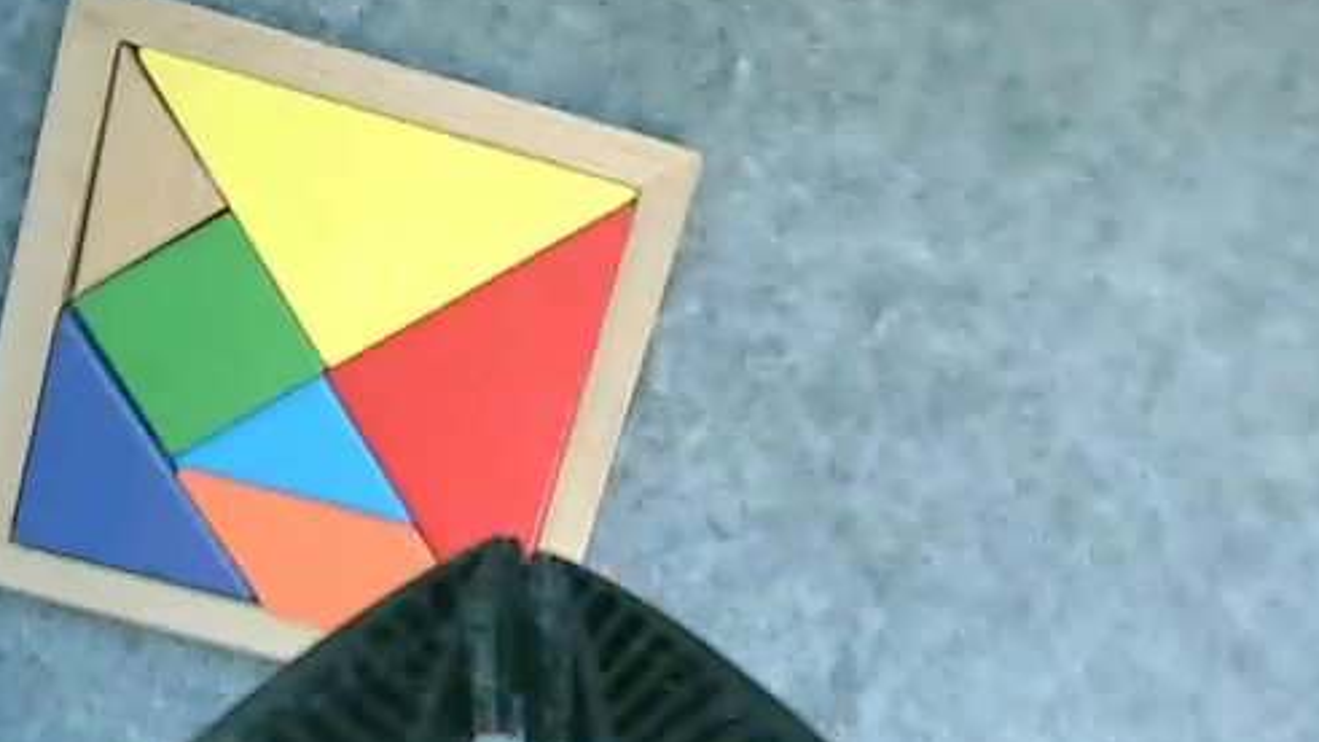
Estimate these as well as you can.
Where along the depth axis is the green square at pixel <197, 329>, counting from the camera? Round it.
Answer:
Roughly 23 centimeters.
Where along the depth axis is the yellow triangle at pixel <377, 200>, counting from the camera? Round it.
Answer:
Roughly 23 centimeters.
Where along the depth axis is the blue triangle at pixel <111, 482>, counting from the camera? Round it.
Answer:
Roughly 24 centimeters.
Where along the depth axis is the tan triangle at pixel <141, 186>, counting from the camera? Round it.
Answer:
Roughly 23 centimeters.
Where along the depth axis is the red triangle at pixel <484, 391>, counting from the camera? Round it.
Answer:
Roughly 23 centimeters.
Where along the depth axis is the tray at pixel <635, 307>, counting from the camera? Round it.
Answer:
Roughly 23 centimeters.
